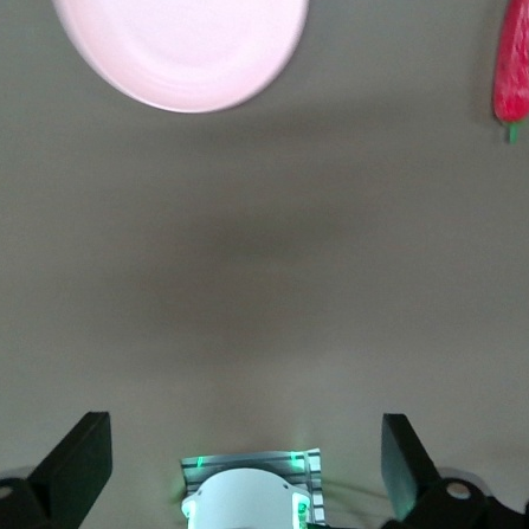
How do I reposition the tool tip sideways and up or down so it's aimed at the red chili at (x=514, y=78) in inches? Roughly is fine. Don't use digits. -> Nine inches right and eight inches up
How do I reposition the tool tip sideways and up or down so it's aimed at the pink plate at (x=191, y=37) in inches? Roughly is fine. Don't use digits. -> Two inches left and nine inches up
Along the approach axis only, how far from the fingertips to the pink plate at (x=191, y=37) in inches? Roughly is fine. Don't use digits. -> Ten inches
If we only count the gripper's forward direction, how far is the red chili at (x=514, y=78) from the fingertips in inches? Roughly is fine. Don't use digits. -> Ten inches
